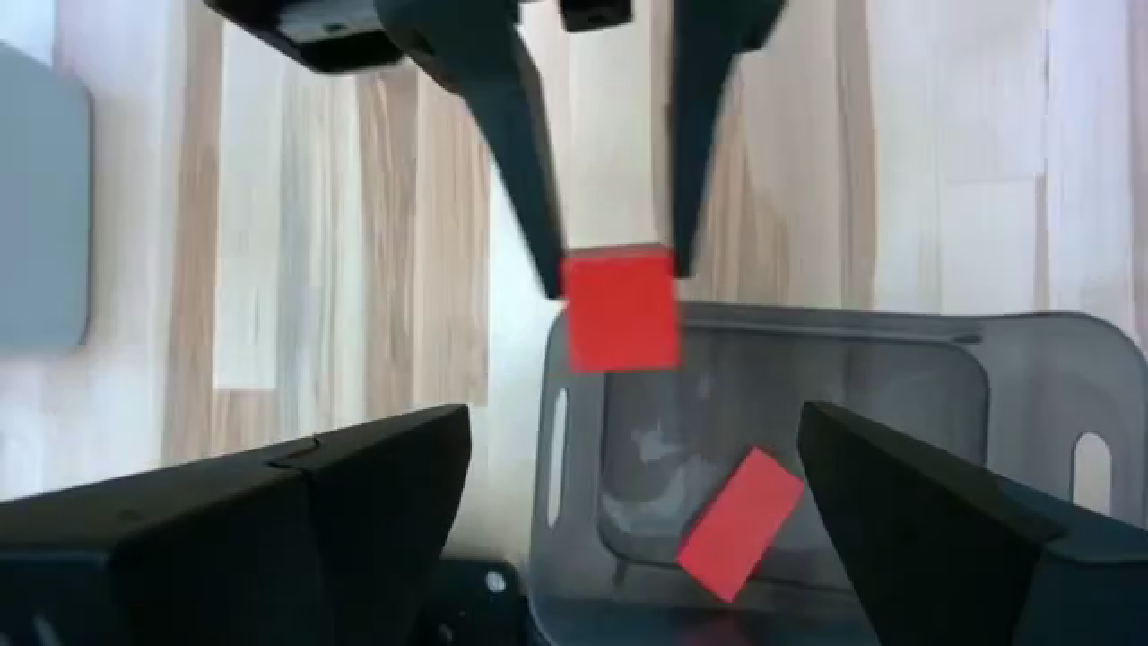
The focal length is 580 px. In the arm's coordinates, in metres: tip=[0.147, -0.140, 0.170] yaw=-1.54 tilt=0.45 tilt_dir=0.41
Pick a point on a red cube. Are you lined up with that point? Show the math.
Red cube: pixel (621, 309)
Going straight down, the gripper lands at: (667, 390)
Offset right in the image ≈ -0.007 m
Offset up in the image ≈ 0.027 m
Image right, in the arm's axes = (cos(yaw), sin(yaw)) = (cos(-1.54), sin(-1.54)) = (0.031, -1.000)
Image up, in the arm's axes = (-sin(yaw), cos(yaw)) = (1.000, 0.031)
Move = offset right × image right + offset up × image up = -0.007 × (0.031, -1.000) + 0.027 × (1.000, 0.031) = (0.027, 0.008) m
Goal = tip + move = (0.147, -0.140) + (0.027, 0.008) = (0.174, -0.132) m
Distance to move = √(0.027² + 0.008²) = 0.028 m
Lined up (within 0.02 m)? 0.028 ≥ 0.02, so no
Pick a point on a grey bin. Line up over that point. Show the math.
Grey bin: pixel (1005, 366)
Going straight down, the gripper lands at: (667, 390)
Offset right in the image ≈ 0.151 m
Offset up in the image ≈ 0.011 m
Image right, in the arm's axes = (cos(yaw), sin(yaw)) = (cos(-1.54), sin(-1.54)) = (0.031, -1.000)
Image up, in the arm's axes = (-sin(yaw), cos(yaw)) = (1.000, 0.031)
Move = offset right × image right + offset up × image up = 0.151 × (0.031, -1.000) + 0.011 × (1.000, 0.031) = (0.016, -0.151) m
Goal = tip + move = (0.147, -0.140) + (0.016, -0.151) = (0.163, -0.291) m
Distance to move = √(0.016² + (-0.151)²) = 0.152 m
Lined up already (within 0.02 m)? 0.152 ≥ 0.02, so no
